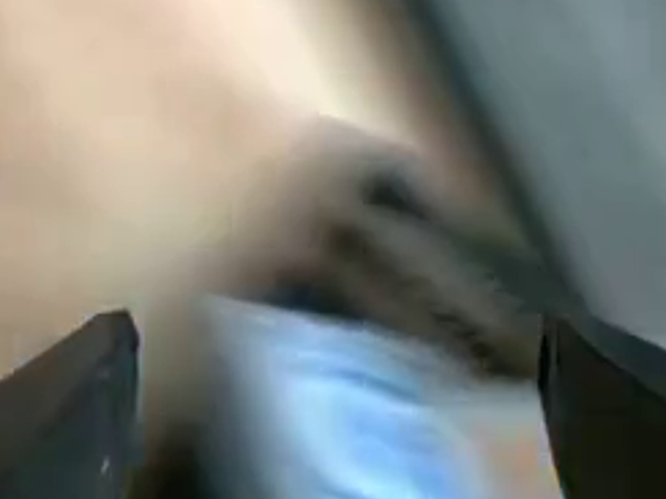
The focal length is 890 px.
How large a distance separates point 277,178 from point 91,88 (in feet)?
0.20

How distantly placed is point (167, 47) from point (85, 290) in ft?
0.24

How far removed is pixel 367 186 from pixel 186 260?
0.07 metres

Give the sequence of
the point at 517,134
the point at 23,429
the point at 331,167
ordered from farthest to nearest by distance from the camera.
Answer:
the point at 517,134
the point at 331,167
the point at 23,429

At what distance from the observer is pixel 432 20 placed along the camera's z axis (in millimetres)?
313

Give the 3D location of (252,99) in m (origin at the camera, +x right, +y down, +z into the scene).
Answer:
(-0.024, -0.044, 0.260)

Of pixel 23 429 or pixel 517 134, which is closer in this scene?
pixel 23 429

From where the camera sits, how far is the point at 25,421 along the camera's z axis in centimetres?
7.5

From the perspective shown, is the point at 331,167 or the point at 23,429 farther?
the point at 331,167

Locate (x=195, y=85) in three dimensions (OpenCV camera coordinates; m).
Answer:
(-0.040, -0.047, 0.250)

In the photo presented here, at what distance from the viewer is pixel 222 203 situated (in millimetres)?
247

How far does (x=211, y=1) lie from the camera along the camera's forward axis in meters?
0.26

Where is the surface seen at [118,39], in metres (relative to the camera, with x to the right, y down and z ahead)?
(-0.059, -0.058, 0.239)

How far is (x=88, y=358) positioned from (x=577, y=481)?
0.175 ft

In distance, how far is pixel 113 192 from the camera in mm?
229

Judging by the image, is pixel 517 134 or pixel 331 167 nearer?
pixel 331 167

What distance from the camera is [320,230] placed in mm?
265

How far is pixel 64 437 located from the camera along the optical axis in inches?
3.05

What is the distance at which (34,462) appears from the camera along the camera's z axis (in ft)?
0.23

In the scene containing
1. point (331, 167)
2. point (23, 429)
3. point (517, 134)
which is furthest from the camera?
point (517, 134)

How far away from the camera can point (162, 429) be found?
0.735 ft

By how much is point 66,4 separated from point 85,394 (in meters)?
0.17

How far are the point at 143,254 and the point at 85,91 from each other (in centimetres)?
4.6
